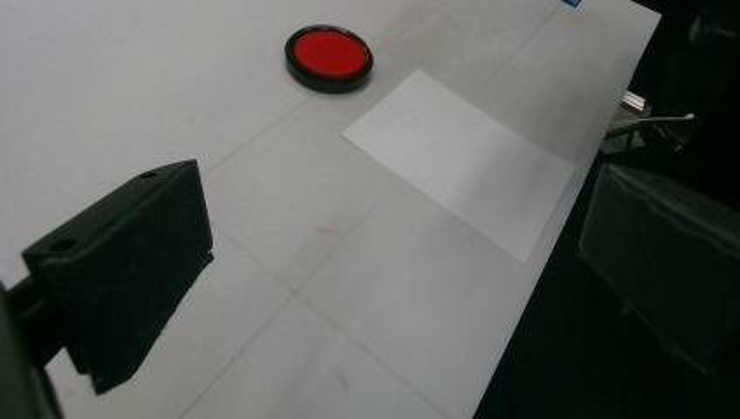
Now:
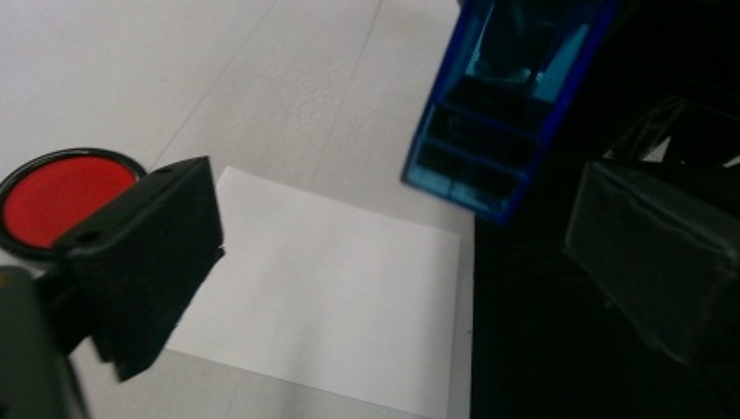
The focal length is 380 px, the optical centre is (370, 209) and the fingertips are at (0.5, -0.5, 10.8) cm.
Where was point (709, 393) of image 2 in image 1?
out of view
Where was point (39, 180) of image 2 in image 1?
[312, 38]
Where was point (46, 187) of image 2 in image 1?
[315, 43]
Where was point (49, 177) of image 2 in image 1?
[317, 38]
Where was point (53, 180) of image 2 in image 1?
[319, 41]
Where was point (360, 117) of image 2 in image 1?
[521, 72]
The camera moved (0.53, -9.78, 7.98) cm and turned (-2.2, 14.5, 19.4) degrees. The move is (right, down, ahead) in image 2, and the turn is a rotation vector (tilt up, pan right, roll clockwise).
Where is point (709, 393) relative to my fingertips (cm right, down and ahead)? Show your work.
Same point in image 1: out of view, so can't triangulate
Estimated depth ~ 17.6 cm
Right of the camera = (x - centre x) * depth / focal length = (709 - 370) * 17.6 / 380 = 15.7 cm
Down from the camera = (y - centre y) * depth / focal length = (393 - 209) * 17.6 / 380 = 8.5 cm
Offset = (right, down, depth) - fingertips = (15.7, 8.5, 17.6) - (0.5, -0.5, 10.8) = (15.2, 9.0, 6.8) cm
Is that point where the fingertips would close? no
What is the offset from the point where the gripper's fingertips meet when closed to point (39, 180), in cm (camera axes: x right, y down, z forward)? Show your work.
Same point in image 1: (312, 38)
Lens distortion: small
Without the rotation = (312, 38) rotated by (2.2, -14.5, -19.4) degrees = (142, 53)
Shift in y = 53 - 180 = -127 px
Pixels from centre = 53 - 209 = -156 px
Depth = (focal length * move down - pixels from centre * move ahead) / shift = (380 * (-9.78) - (-156) * 7.98) / (-127) = (-3716.4 - (-1244.88)) / (-127) = -2471.52 / (-127) = 19.5 cm
Right of the camera ~ -17.2 cm
Down from the camera ~ -1.5 cm
Offset = (right, down, depth) - fingertips = (-17.2, -1.5, 19.5) - (0.5, -0.5, 10.8) = (-17.7, -1.0, 8.7) cm
Is that point where the fingertips would close? no
